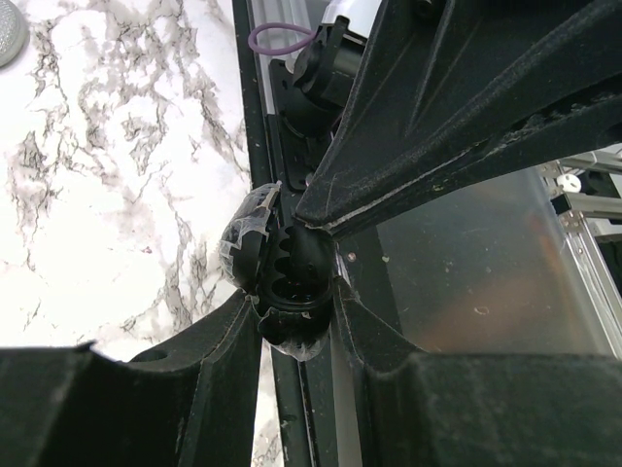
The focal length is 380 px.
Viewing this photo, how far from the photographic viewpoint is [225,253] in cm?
11.2

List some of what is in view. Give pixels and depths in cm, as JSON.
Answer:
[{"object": "charging case", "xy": [281, 281], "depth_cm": 12.2}]

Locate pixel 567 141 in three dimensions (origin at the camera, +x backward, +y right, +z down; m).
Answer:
(-0.090, 0.060, -0.023)

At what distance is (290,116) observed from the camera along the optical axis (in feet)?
1.496

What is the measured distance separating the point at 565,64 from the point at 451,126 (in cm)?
2.4

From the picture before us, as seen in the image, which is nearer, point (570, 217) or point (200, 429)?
point (200, 429)

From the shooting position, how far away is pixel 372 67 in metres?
0.112

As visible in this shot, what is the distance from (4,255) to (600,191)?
928mm

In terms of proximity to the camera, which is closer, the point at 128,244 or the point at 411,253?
the point at 128,244

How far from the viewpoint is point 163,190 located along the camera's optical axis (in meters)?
0.380

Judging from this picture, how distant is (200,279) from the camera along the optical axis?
0.361 m

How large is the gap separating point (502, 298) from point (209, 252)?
1.299 feet

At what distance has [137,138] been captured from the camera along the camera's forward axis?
0.390m

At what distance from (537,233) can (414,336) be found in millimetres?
325

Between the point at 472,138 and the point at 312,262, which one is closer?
the point at 472,138

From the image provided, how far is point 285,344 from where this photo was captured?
0.389 ft

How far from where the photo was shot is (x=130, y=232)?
0.351 m

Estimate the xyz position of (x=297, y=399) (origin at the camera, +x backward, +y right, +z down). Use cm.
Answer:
(-35.8, -1.5, 15.2)
